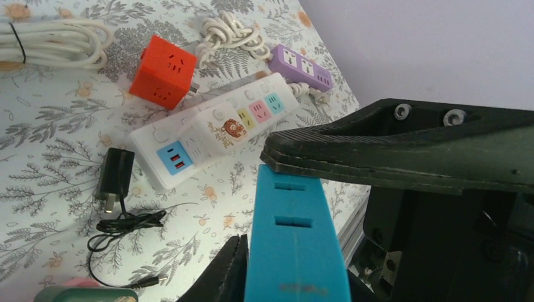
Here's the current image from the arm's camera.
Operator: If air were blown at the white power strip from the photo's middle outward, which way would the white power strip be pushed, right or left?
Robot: left
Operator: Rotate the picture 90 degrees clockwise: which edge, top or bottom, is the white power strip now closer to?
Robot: top
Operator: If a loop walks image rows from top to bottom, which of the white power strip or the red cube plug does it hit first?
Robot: the red cube plug
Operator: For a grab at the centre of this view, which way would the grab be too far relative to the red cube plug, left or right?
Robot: right
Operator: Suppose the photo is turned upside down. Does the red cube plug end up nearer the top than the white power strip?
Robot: no
